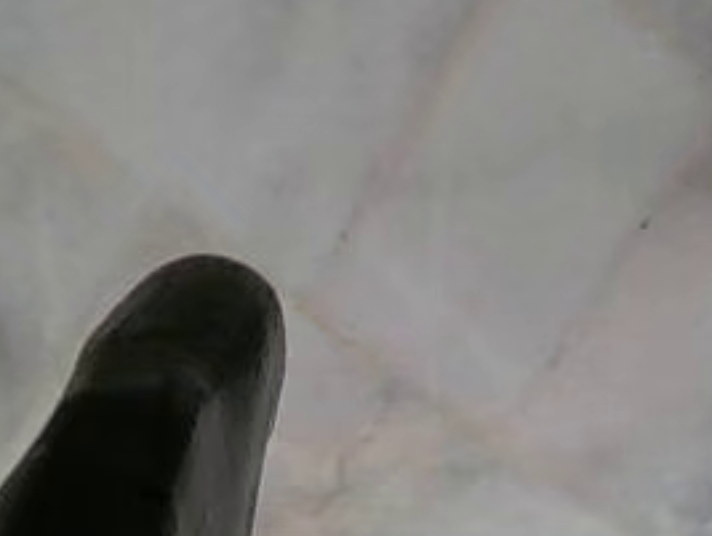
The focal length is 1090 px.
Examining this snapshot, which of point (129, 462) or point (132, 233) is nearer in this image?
point (129, 462)

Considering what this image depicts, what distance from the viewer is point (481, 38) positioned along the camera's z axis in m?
0.59

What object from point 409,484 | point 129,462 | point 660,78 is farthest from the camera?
point 409,484

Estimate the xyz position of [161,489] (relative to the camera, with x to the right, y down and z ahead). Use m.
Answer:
(-0.012, 0.013, 0.067)

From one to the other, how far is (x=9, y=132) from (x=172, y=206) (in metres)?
0.11

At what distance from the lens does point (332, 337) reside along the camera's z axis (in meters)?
0.65

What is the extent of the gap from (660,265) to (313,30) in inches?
9.28

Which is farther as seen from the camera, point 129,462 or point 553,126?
point 553,126

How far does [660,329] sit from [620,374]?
35mm

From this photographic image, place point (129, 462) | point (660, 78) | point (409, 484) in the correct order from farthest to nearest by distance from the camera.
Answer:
point (409, 484) > point (660, 78) > point (129, 462)

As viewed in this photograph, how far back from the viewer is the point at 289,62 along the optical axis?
0.62 metres

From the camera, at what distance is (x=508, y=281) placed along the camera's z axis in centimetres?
62.3

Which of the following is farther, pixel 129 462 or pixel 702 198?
pixel 702 198

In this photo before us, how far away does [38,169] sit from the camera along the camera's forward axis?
0.67m

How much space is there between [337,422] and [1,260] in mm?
231

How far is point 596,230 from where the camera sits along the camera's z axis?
1.986 feet

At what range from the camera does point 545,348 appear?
62.7 cm

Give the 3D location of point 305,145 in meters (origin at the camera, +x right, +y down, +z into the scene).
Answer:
(-0.028, -0.070, 0.630)

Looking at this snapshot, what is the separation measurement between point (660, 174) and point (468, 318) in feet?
0.45

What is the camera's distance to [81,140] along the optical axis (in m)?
0.66

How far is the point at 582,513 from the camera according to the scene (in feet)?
2.11

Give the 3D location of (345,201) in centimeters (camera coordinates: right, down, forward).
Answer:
(-0.5, -3.8, 63.2)

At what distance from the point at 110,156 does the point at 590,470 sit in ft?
1.12
